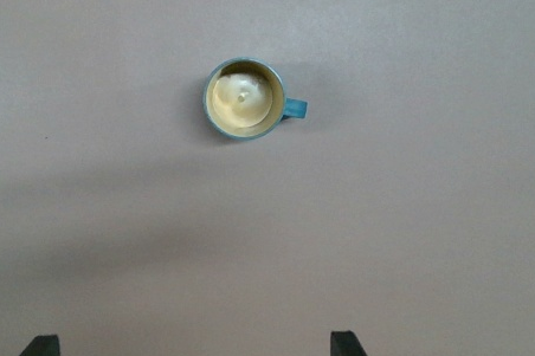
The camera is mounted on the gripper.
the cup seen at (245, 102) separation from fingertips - 41.3 cm.
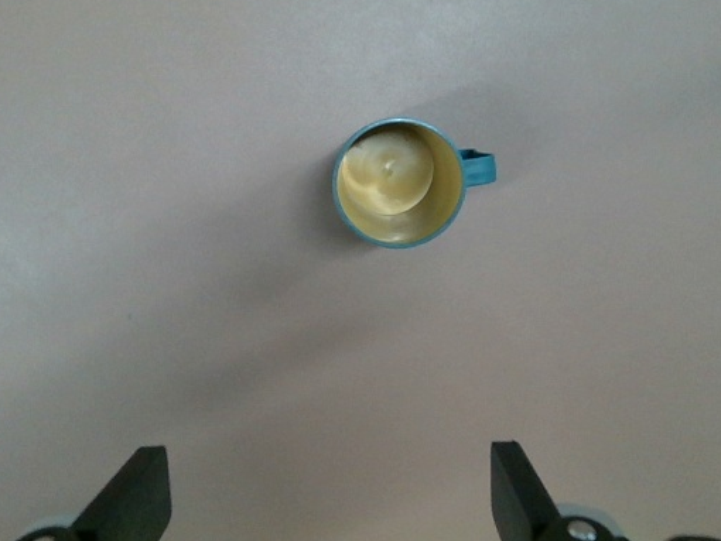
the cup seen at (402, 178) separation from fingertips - 29.2 cm.
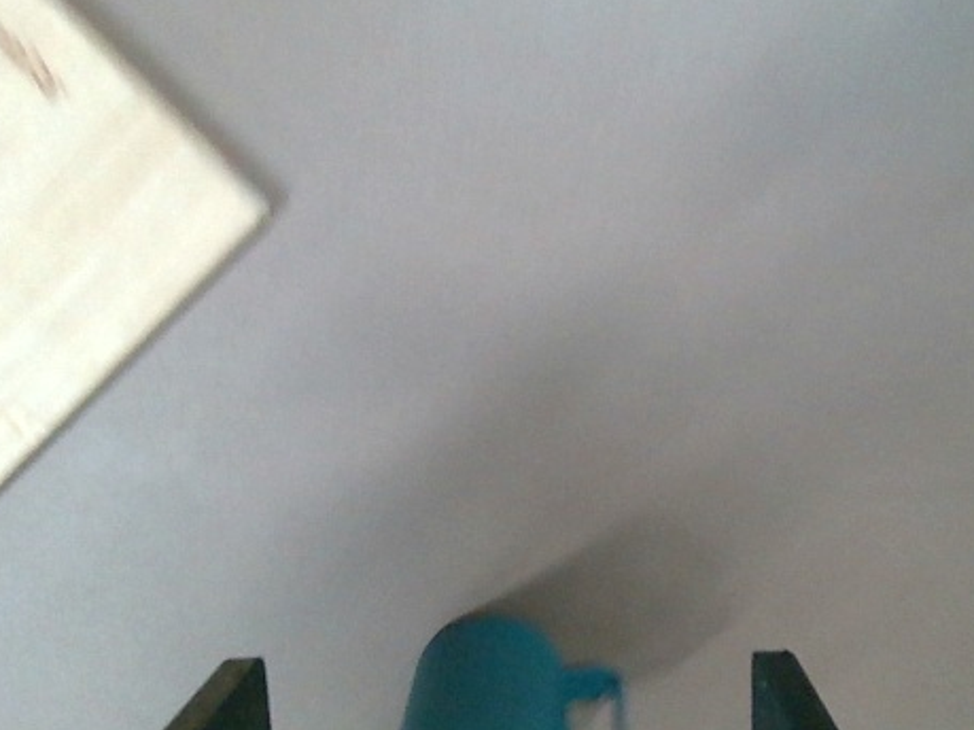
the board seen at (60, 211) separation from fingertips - 26.6 cm.
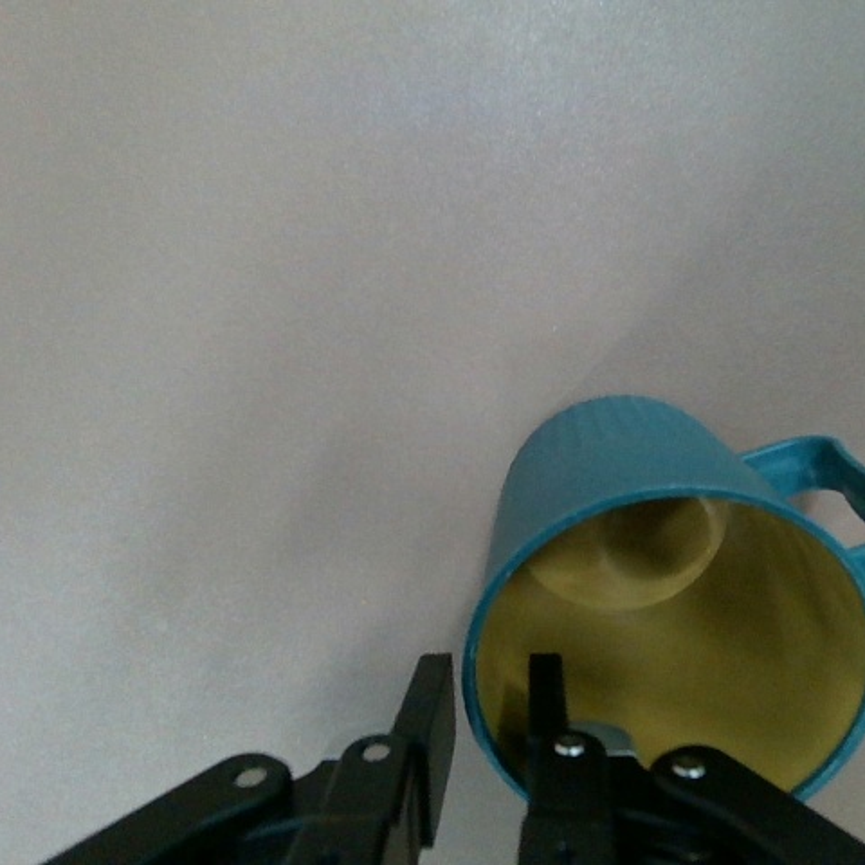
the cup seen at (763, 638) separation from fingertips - 6.7 cm.
